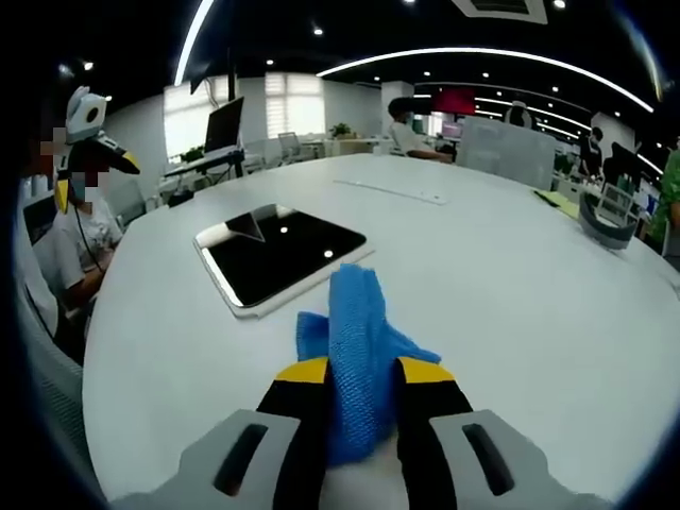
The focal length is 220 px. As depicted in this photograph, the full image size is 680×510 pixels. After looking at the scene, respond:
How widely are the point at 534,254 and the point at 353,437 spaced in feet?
0.97

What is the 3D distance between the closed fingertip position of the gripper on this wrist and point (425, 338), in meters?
0.04

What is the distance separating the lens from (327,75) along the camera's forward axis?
446.6 cm

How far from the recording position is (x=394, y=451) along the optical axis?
7.8 cm

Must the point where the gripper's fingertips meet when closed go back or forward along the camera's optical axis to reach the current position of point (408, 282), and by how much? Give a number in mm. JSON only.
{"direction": "forward", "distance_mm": 65}

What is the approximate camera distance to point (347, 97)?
503.3cm

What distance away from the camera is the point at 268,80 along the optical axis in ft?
11.86

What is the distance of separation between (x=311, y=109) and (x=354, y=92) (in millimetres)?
1563

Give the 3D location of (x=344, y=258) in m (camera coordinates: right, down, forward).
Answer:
(-0.008, -0.002, 0.219)

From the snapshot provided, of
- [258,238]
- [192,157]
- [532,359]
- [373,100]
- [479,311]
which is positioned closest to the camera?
[532,359]

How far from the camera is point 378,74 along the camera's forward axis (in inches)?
176.49

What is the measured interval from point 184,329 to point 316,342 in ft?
0.40

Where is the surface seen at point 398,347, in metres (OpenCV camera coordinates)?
(0.023, 0.044, 0.106)

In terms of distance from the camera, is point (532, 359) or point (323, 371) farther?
point (532, 359)

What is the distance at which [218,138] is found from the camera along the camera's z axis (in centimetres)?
77.5

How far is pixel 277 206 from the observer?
36.7 cm

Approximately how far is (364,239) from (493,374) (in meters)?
0.18

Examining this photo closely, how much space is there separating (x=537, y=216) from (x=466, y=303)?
37.5cm

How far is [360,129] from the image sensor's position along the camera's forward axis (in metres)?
5.67

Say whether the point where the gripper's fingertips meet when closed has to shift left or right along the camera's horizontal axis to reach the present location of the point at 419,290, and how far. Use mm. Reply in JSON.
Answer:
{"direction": "right", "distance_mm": 45}

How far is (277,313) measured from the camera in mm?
164

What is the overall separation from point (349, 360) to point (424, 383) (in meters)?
0.03

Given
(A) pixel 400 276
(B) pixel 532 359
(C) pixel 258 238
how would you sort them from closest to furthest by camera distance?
(B) pixel 532 359 → (A) pixel 400 276 → (C) pixel 258 238

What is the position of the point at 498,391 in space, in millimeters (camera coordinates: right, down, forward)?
(88, 79, 97)

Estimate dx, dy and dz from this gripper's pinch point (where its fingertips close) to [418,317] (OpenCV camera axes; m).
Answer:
(0.037, -0.013, 0.030)

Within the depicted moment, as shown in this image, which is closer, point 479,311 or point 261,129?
point 479,311
